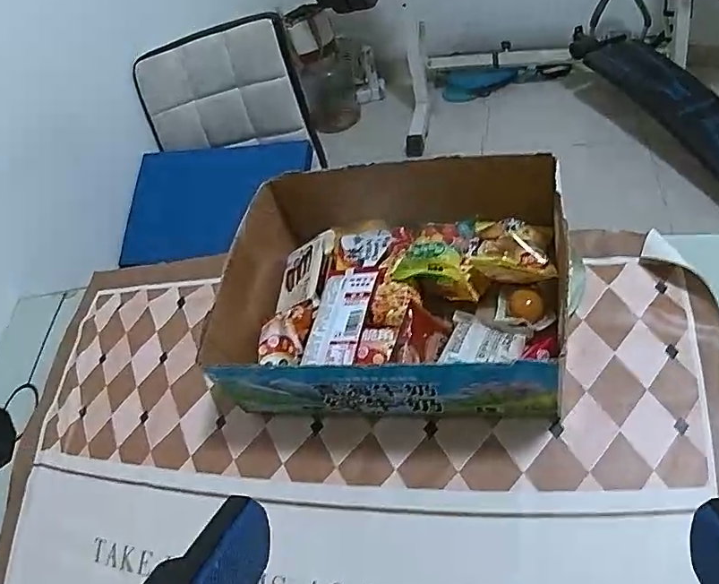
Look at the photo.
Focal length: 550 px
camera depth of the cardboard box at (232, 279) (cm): 56.2
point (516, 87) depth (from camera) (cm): 205.7
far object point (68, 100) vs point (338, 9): point (338, 9)
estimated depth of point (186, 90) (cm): 121.3
